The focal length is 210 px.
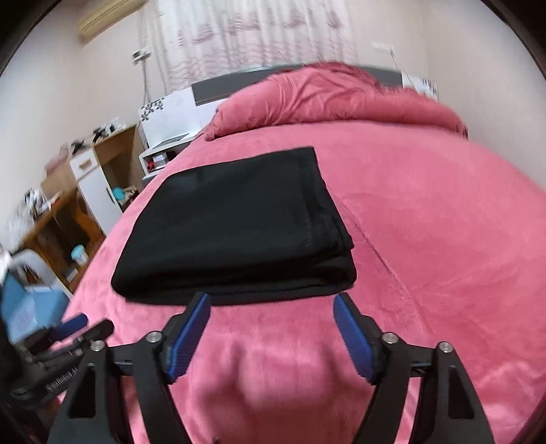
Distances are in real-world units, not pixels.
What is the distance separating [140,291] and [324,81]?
1.238m

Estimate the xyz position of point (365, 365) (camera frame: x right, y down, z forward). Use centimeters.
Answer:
(3.7, 5.0, 6.4)

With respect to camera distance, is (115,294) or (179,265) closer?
(179,265)

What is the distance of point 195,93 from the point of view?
4.372ft

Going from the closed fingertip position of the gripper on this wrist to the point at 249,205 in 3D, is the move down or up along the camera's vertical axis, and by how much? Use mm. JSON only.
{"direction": "up", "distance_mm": 71}

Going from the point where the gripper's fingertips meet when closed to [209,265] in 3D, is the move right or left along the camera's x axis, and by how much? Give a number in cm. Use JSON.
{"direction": "left", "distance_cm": 5.7}

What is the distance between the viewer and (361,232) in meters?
0.267

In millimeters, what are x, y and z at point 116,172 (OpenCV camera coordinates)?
(-1640, -677, 1693)

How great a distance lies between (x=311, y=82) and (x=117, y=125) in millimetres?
1799

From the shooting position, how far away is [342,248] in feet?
0.612

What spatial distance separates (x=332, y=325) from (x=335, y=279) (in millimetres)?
47

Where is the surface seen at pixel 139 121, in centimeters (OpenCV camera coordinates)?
(-124.8, -109.1, 147.0)

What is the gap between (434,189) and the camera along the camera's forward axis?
0.326 meters

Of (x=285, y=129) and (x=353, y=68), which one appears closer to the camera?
(x=285, y=129)

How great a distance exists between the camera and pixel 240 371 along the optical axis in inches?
6.24

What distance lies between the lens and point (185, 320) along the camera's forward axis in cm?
8.4

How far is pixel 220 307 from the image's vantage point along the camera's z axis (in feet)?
0.701

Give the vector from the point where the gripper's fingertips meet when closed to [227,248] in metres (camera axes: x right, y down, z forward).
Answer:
(-0.041, -0.026, 0.059)

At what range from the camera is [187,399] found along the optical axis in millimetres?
137

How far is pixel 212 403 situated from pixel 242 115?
3.415 ft

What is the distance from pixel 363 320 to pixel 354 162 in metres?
0.455

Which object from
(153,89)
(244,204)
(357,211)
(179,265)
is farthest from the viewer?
(153,89)

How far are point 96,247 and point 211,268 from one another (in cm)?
137.3

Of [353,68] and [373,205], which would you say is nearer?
[373,205]

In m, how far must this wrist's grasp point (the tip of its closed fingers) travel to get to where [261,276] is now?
0.068

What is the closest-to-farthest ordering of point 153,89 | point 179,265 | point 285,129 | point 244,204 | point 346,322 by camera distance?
1. point 346,322
2. point 179,265
3. point 244,204
4. point 285,129
5. point 153,89

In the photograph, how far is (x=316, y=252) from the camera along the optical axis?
0.589 feet
